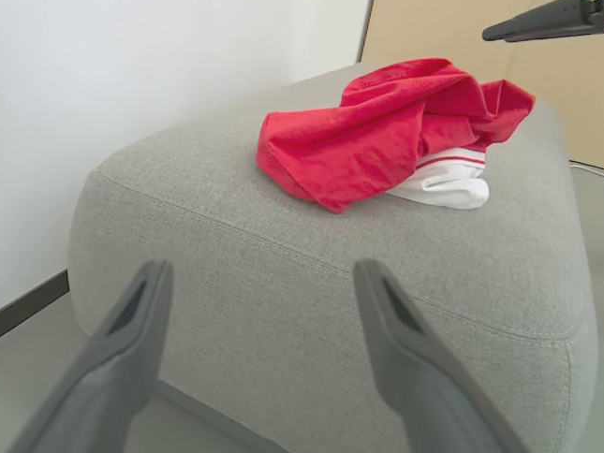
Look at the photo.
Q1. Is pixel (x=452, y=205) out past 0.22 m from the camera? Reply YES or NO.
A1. YES

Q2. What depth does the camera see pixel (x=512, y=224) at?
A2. 0.445 m

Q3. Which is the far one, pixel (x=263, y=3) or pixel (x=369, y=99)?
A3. pixel (x=263, y=3)

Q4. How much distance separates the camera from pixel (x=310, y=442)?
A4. 0.446 m

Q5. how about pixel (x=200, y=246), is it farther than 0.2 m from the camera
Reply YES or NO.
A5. YES

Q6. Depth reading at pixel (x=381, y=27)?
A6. 1.692 m

